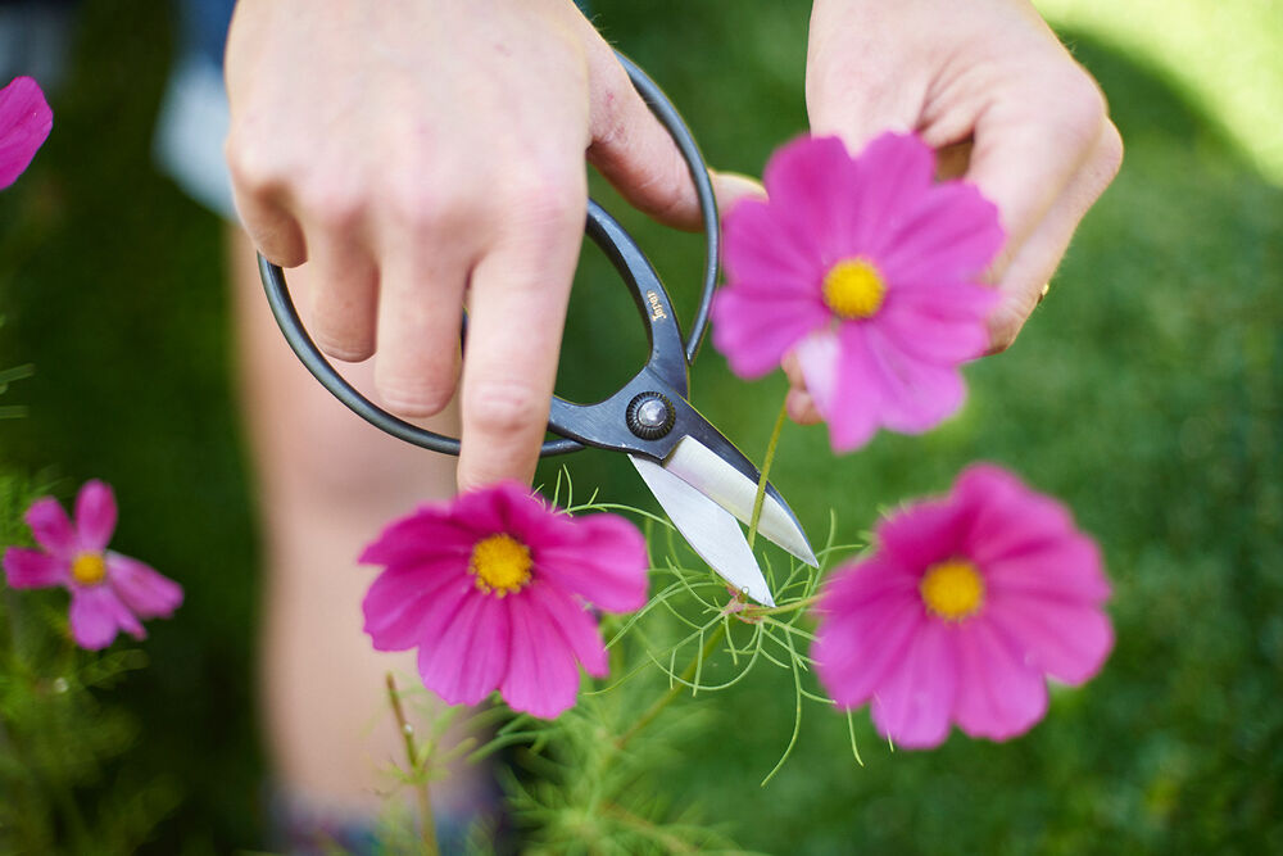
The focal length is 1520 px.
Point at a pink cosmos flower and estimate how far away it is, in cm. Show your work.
Position in the image: (861, 282)
Endpoints: (825, 139), (894, 429)
Apparent size = √((894 - 825)² + (429 - 139)²) = 298 px
Real size ≈ 6.1 cm
Depth = focal length × real size / apparent size = 1520 × 6.1 / 298 = 31.1 cm
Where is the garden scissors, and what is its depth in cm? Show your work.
Position in the image: (639, 406)
Endpoints: (258, 259), (816, 564)
Apparent size = √((816 - 258)² + (564 - 259)²) = 636 px
Real size ≈ 16.9 cm
Depth = focal length × real size / apparent size = 1520 × 16.9 / 636 = 40.4 cm
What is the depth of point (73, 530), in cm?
41.9
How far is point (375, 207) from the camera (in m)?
0.339
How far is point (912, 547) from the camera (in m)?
0.298
